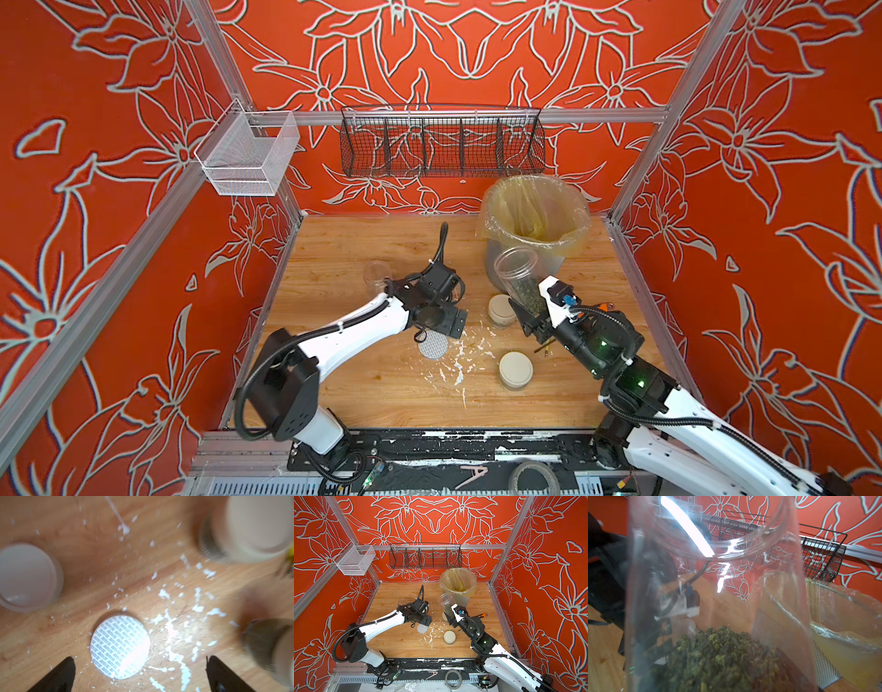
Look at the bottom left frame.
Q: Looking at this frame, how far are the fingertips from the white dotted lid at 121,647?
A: ~10.2 cm
